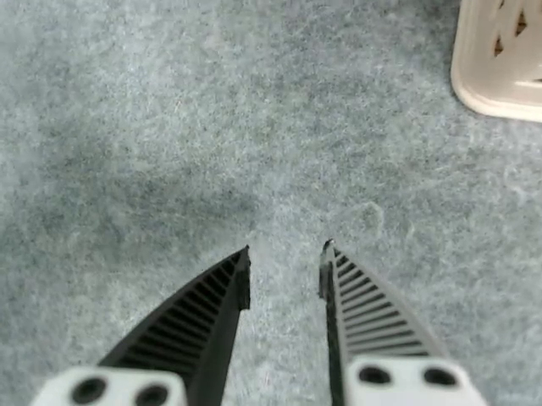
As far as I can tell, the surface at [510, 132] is 160 mm from the camera.
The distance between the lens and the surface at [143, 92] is 180 mm.
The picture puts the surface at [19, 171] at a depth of 185 mm.
